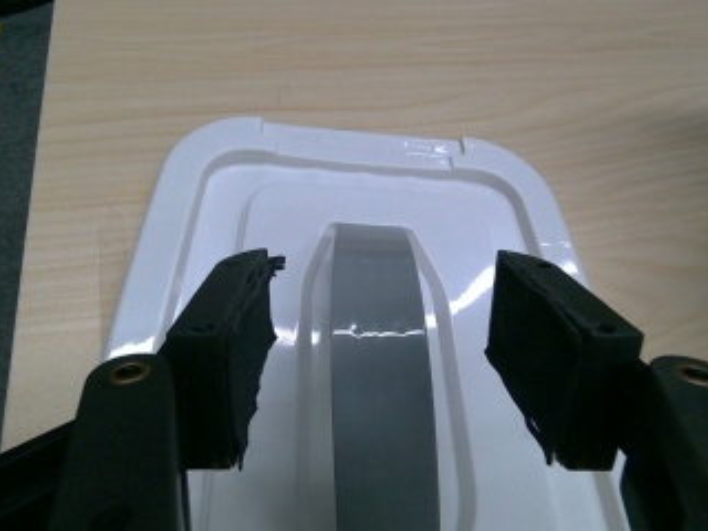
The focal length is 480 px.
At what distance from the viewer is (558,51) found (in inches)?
12.19

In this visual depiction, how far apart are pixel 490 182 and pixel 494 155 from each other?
1.5 cm

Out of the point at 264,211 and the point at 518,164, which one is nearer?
the point at 264,211

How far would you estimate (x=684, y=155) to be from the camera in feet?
0.868

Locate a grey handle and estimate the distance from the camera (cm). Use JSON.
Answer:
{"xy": [377, 375], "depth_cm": 11.3}

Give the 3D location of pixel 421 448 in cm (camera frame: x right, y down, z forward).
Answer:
(1.5, 4.0, 10.6)

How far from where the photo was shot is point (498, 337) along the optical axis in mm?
102

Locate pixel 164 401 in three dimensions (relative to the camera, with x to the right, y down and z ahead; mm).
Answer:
(-25, 18, 63)

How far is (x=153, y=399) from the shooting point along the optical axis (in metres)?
0.063

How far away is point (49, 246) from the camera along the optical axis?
0.175m

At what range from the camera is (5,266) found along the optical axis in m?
0.809

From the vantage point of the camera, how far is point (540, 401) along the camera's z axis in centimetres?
8.5

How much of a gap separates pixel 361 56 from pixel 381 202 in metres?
0.116

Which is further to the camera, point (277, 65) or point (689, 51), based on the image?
point (689, 51)

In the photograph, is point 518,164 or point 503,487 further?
point 518,164

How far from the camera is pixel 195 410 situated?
0.074 metres

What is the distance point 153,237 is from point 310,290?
6.0cm

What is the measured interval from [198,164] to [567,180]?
6.89 inches
